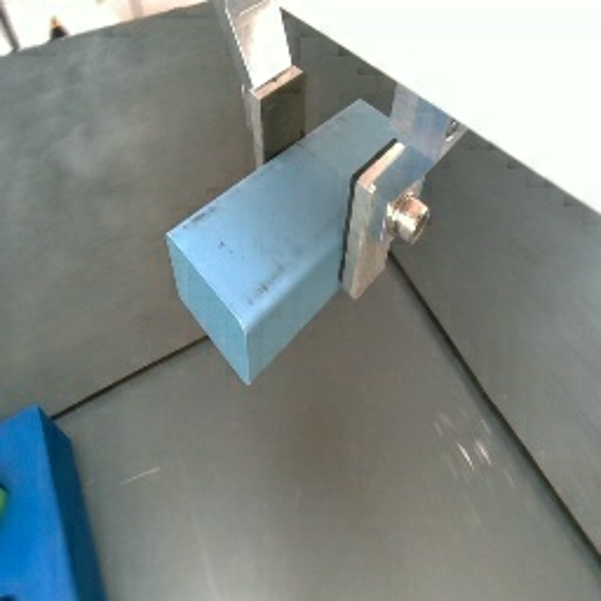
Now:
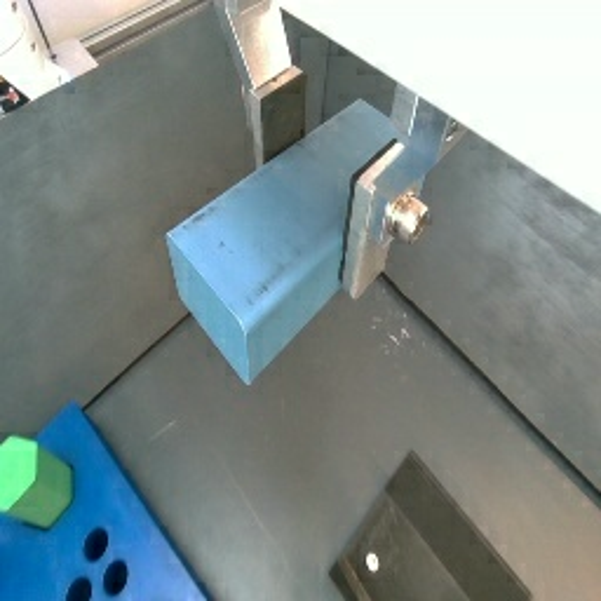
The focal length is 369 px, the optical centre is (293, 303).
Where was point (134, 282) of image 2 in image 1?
[146, 281]
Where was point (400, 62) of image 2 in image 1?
on the gripper
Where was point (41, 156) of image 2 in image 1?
[62, 103]
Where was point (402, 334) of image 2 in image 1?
[478, 452]
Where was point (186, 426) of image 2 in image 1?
[170, 479]
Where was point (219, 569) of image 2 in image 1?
out of view
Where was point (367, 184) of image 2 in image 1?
moved
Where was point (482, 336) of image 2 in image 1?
out of view
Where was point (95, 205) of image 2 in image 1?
[115, 176]
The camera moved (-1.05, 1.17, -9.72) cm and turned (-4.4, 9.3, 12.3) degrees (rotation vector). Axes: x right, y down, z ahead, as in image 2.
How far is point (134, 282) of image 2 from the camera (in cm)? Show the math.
Same point in image 1: (146, 281)
Lens distortion: small
Without the rotation = (146, 281) rotated by (4.4, -9.3, -12.3) degrees = (66, 291)
Shift in x = 66 - 134 = -68 px
Pixels from centre = 66 - 293 = -227 px
Depth = (focal length * move right - pixels from centre * move ahead) / shift = (369 * (-1.05) - (-227) * (-9.72)) / (-68) = (-387.45 - 2206.44) / (-68) = -2593.89 / (-68) = 38.1 cm
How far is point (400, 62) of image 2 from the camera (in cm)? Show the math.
Same point in image 1: it moves with the camera, so can't triangulate
Depth ≈ 7.6 cm
